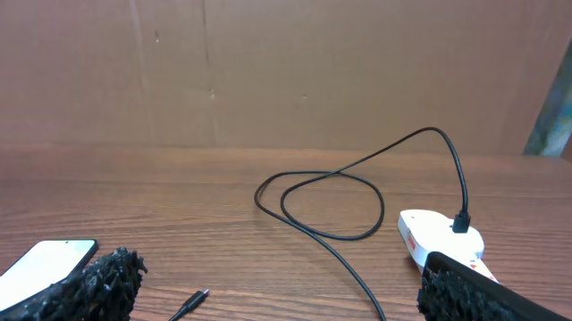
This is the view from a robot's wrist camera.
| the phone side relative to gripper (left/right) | left |
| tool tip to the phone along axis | 18.2 cm |
